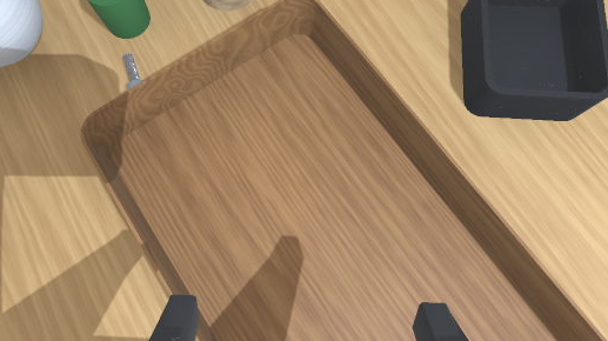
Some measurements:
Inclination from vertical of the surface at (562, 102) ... 2 degrees
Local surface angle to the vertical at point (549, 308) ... 0 degrees
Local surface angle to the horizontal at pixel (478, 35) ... 88 degrees
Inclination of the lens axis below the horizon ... 72 degrees
